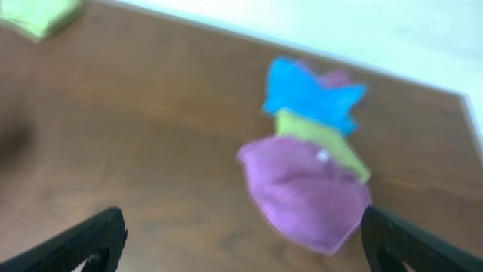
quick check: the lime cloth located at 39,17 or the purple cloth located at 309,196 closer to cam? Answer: The purple cloth
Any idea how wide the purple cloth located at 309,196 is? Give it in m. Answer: 0.177 metres
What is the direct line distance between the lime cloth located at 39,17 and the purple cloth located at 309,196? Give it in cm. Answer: 76.7 centimetres
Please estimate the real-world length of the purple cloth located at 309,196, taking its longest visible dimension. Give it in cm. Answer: 25.6 centimetres
